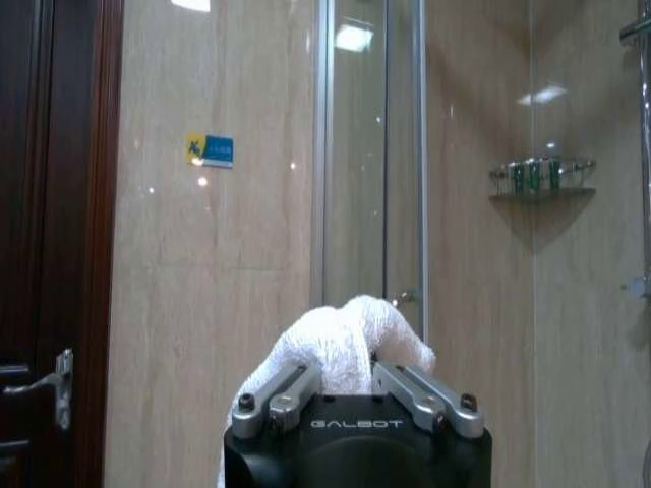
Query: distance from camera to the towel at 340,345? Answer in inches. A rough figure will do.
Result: 7in
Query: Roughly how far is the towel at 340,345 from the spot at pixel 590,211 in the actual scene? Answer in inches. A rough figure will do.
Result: 44in
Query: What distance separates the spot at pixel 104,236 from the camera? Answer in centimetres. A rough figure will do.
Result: 77cm
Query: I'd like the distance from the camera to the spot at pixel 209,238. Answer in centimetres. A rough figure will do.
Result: 85cm
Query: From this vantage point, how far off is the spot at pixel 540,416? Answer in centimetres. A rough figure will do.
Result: 108cm
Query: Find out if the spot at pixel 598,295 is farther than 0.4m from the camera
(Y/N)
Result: Y
